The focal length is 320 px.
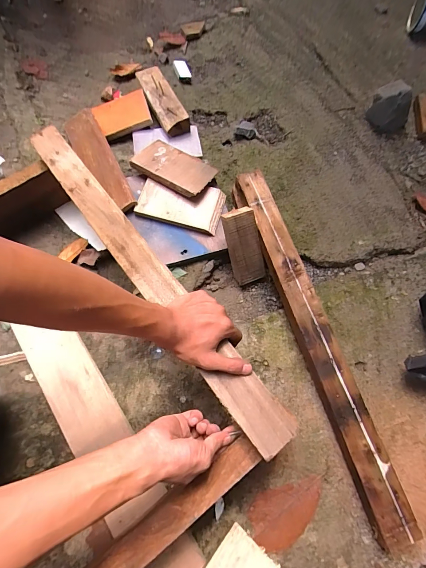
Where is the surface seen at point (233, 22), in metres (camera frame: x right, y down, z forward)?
(0.069, -0.893, 1.075)

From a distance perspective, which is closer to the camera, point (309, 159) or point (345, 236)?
point (345, 236)

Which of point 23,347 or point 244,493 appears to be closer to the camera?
point 244,493

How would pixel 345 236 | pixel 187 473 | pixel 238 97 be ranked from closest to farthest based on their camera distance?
pixel 187 473 < pixel 345 236 < pixel 238 97

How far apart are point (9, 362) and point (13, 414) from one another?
0.329ft

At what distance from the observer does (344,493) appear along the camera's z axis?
0.531m

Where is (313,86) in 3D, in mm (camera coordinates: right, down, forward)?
(294, -580, 926)

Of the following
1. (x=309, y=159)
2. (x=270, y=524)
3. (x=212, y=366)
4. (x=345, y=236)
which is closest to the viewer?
(x=212, y=366)

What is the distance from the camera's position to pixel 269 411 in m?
0.410

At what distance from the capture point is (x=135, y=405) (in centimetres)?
59.2

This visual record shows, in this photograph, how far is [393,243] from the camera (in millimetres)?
728

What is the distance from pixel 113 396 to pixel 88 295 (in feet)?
1.208

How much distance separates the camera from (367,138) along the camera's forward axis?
2.786 ft

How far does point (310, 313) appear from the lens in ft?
1.943

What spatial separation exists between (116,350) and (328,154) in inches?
28.03

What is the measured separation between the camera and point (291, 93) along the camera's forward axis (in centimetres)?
92.2

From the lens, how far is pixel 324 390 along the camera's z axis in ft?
1.802

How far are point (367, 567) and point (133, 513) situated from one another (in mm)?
380

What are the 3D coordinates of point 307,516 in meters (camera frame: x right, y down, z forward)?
(0.155, 0.381, 0.517)

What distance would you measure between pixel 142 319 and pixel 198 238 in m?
0.377

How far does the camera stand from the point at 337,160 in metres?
0.823

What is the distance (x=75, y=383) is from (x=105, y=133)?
62.9 centimetres
